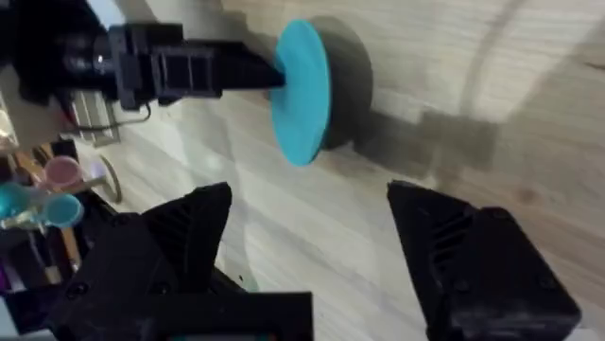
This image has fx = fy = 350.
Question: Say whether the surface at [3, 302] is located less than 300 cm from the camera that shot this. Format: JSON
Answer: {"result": true}

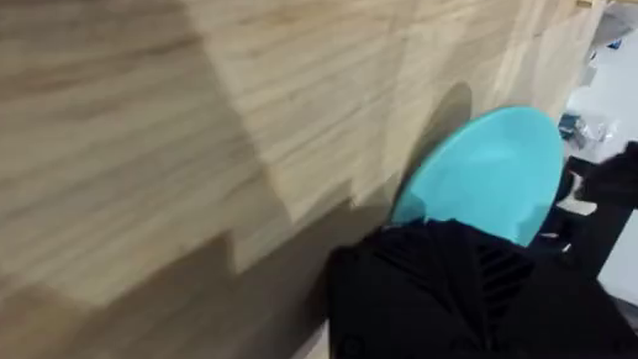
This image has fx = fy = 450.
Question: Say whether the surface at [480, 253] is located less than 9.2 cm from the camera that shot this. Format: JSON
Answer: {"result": false}

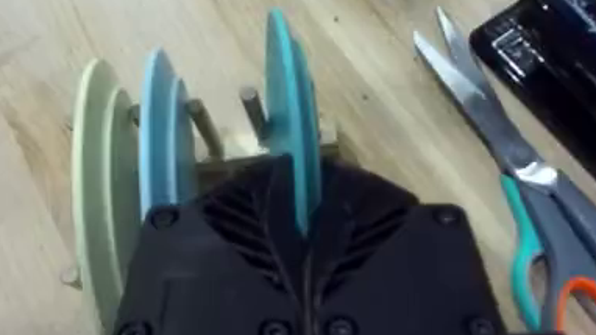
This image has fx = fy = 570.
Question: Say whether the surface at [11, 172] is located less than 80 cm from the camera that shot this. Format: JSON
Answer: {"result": true}

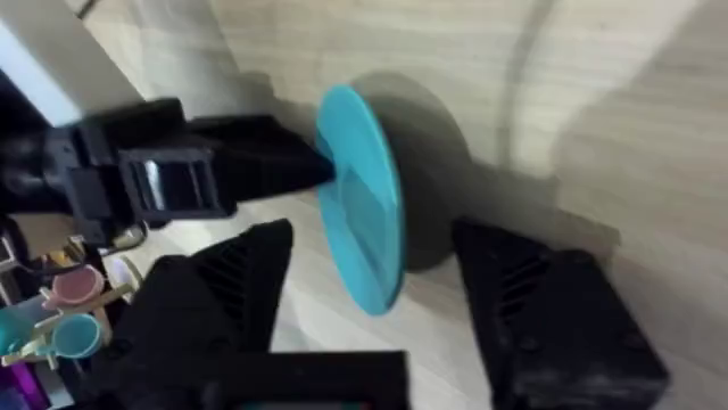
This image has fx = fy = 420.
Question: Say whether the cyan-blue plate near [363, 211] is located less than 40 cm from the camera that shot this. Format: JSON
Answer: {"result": true}

